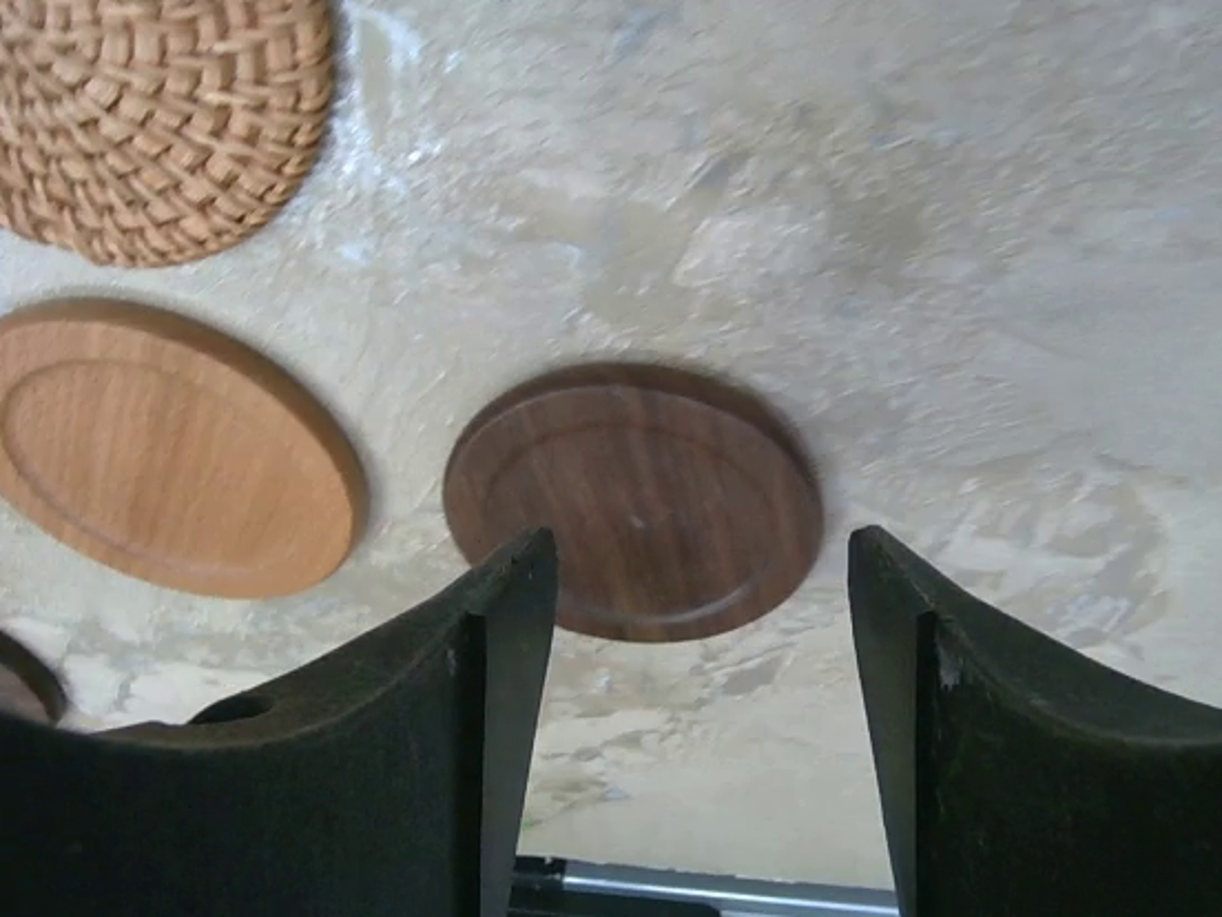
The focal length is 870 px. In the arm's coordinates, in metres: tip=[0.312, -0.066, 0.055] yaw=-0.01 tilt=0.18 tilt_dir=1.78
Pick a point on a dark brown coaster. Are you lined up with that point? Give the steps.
Dark brown coaster: pixel (676, 492)
Where the gripper would land: (710, 393)
Gap right in the picture ≈ -0.008 m
Gap up in the picture ≈ -0.028 m
Picture right, in the arm's axes = (cos(yaw), sin(yaw)) = (cos(-0.01), sin(-0.01)) = (1.000, -0.010)
Picture up, in the arm's axes = (-sin(yaw), cos(yaw)) = (0.010, 1.000)
Move = gap right × picture right + gap up × picture up = -0.008 × (1.000, -0.010) + (-0.028) × (0.010, 1.000) = (-0.008, -0.028) m
New position = tip + move = (0.312, -0.066) + (-0.008, -0.028) = (0.304, -0.094) m
Distance to move = √((-0.008)² + (-0.028)²) = 0.029 m
Lined up (within 0.02 m)? 0.029 ≥ 0.02, so no
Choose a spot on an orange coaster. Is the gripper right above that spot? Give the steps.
Orange coaster: pixel (153, 441)
Where the gripper would land: (710, 393)
Gap right in the picture ≈ -0.127 m
Gap up in the picture ≈ -0.016 m
Picture right, in the arm's axes = (cos(yaw), sin(yaw)) = (cos(-0.01), sin(-0.01)) = (1.000, -0.010)
Picture up, in the arm's axes = (-sin(yaw), cos(yaw)) = (0.010, 1.000)
Move = gap right × picture right + gap up × picture up = -0.127 × (1.000, -0.010) + (-0.016) × (0.010, 1.000) = (-0.127, -0.015) m
New position = tip + move = (0.312, -0.066) + (-0.127, -0.015) = (0.185, -0.081) m
Distance to move = √((-0.127)² + (-0.015)²) = 0.128 m
Lined up (within 0.02 m)? 0.128 ≥ 0.02, so no
